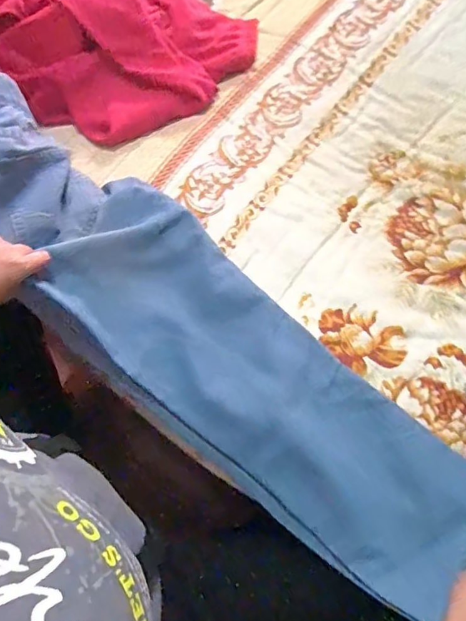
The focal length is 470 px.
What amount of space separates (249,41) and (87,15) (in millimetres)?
258

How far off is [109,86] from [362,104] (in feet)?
1.320

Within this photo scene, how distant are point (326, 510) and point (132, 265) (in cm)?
37.2

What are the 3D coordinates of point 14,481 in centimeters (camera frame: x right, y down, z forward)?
(-13.4, 10.5, 28.5)

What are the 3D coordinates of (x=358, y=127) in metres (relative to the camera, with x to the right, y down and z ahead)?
(0.196, -0.290, 0.752)

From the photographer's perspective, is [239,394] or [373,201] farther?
[373,201]

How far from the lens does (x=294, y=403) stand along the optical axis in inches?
22.73

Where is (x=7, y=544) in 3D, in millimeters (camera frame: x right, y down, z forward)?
(-124, 128, 256)

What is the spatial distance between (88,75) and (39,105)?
0.289 feet

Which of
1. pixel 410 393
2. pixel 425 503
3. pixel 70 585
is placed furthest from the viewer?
pixel 410 393

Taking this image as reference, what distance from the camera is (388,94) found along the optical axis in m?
0.781

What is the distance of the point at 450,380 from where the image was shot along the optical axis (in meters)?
0.599

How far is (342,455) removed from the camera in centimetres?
55.9

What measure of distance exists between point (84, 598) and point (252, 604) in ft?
1.120

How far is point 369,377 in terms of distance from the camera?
0.605 meters

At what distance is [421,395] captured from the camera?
592mm

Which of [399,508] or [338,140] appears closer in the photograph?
[399,508]

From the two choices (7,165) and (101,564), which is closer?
(101,564)

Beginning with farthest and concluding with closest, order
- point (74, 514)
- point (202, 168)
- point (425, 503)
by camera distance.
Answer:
point (202, 168), point (425, 503), point (74, 514)

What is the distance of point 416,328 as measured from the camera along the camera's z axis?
24.88 inches

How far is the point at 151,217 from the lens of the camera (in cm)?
61.1

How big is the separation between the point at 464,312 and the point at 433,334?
0.187 feet

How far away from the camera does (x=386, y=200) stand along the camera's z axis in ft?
2.366
